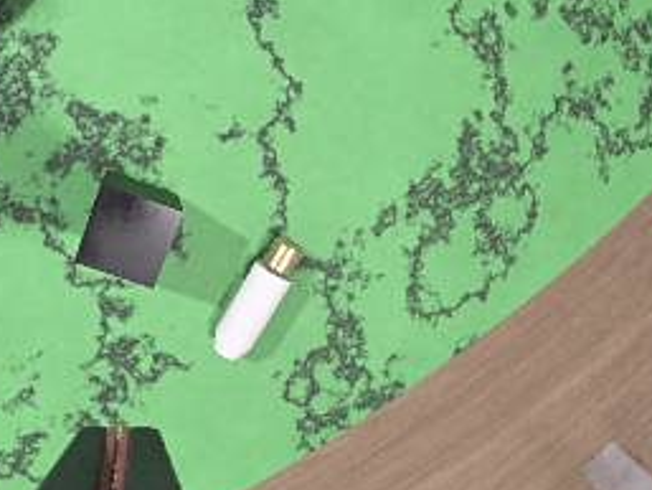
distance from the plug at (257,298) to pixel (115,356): 70 millimeters
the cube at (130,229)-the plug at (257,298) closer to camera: the cube
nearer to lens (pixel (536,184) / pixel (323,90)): pixel (323,90)
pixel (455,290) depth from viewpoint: 272 millimeters
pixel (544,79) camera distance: 255 millimeters
